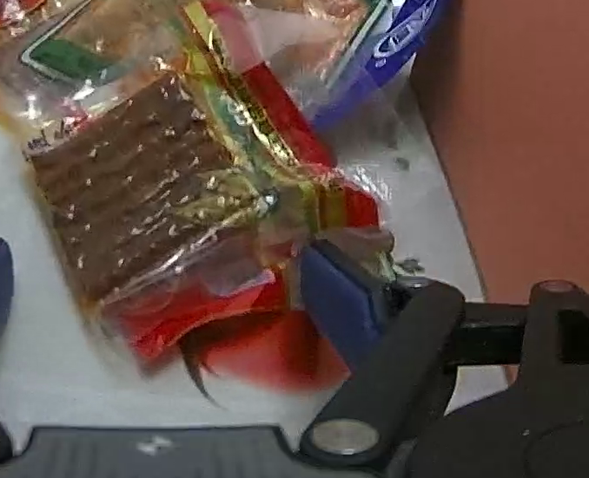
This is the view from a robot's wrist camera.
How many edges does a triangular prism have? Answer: Nine edges
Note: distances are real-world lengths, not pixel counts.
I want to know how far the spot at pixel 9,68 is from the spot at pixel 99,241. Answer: 8.5cm
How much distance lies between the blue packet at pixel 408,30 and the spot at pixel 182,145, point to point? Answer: 8.8cm
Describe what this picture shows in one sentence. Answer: A black gripper with blue finger pads is above a white surface holding shiny plastic packets, including one with a ridged brown block and red and yellow wrapping.
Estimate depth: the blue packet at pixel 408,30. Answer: 20.8cm
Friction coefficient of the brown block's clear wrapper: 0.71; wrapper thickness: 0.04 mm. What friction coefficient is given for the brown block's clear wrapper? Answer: 0.71
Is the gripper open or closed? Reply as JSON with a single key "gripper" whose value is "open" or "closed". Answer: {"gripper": "open"}
